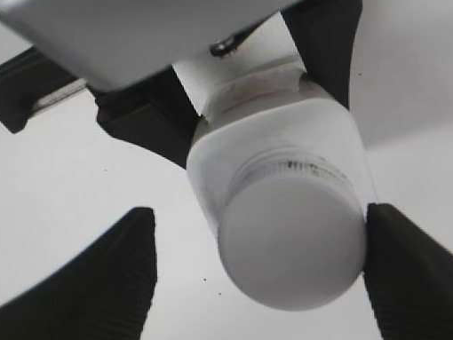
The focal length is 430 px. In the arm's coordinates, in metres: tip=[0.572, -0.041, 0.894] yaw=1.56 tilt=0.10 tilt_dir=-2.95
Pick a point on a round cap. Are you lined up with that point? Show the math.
Round cap: at (292, 243)
Going straight down, the gripper lands at: (261, 238)
Gap right in the picture ≈ 0.008 m
Gap up in the picture ≈ 0.002 m
Picture right, in the arm's axes = (cos(yaw), sin(yaw)) = (cos(1.56), sin(1.56)) = (0.011, 1.000)
Picture up, in the arm's axes = (-sin(yaw), cos(yaw)) = (-1.000, 0.011)
Move = gap right · picture right + gap up · picture up = 0.008 · (0.011, 1.000) + 0.002 · (-1.000, 0.011) = (-0.002, 0.008) m
Target = tip + move = (0.572, -0.041) + (-0.002, 0.008) = (0.570, -0.033) m
Distance to move = √((-0.002)² + 0.008²) = 0.008 m
Lined up (within 0.02 m)? 0.008 < 0.02, so yes
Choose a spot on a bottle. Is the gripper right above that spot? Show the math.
Bottle: at (278, 171)
Going straight down, the gripper lands at: (261, 238)
Gap right in the picture ≈ 0.004 m
Gap up in the picture ≈ 0.021 m
Picture right, in the arm's axes = (cos(yaw), sin(yaw)) = (cos(1.56), sin(1.56)) = (0.011, 1.000)
Picture up, in the arm's axes = (-sin(yaw), cos(yaw)) = (-1.000, 0.011)
Move = gap right · picture right + gap up · picture up = 0.004 · (0.011, 1.000) + 0.021 · (-1.000, 0.011) = (-0.021, 0.004) m
Target = tip + move = (0.572, -0.041) + (-0.021, 0.004) = (0.551, -0.037) m
Distance to move = √((-0.021)² + 0.004²) = 0.021 m
Lined up (within 0.02 m)? 0.021 ≥ 0.02, so no
